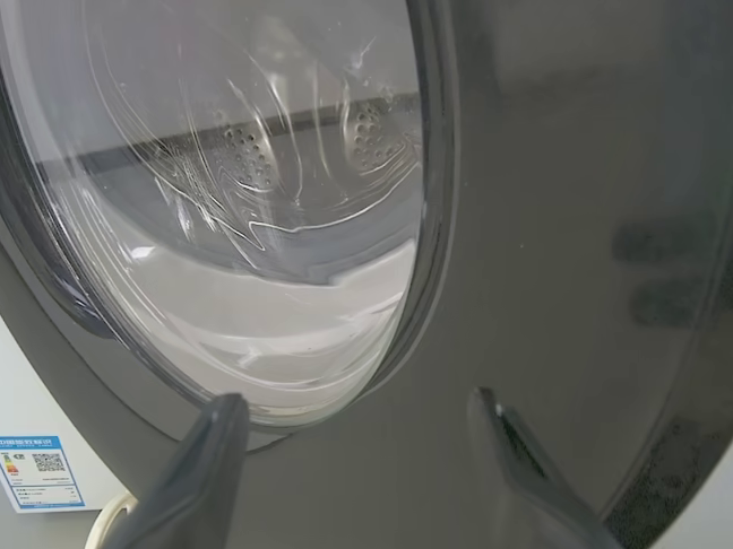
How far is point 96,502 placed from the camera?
0.559 m

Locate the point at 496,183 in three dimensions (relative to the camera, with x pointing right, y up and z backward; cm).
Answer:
(2.9, 2.0, -12.6)

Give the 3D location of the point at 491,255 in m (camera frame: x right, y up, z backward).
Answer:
(0.030, 0.004, -0.135)

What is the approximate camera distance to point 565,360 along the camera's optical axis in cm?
12.8

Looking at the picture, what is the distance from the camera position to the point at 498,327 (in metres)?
0.139

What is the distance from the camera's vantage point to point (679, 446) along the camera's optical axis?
0.378 ft

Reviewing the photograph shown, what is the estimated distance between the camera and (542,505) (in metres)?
0.079

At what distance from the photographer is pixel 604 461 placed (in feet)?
0.413

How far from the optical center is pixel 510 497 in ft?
0.276

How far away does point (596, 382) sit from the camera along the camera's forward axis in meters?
0.124

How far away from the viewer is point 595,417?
0.126 meters
